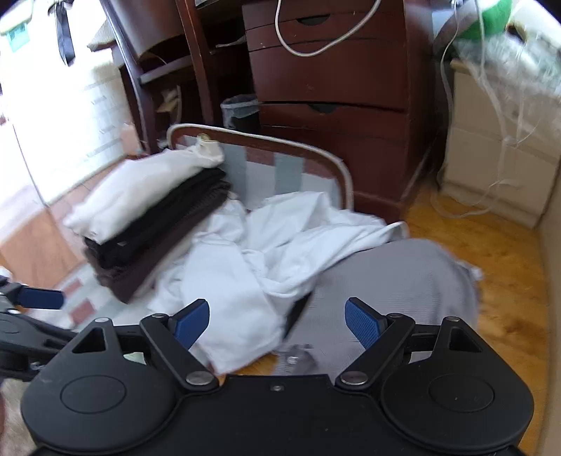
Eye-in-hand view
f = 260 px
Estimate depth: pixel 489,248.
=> Around 0.443 meters.
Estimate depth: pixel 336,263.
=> Around 0.360 meters.
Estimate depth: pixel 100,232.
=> Around 0.374 meters.
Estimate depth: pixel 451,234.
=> Around 0.499 meters.
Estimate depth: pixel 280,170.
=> Around 0.572 meters.
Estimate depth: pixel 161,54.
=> Around 0.630 meters.
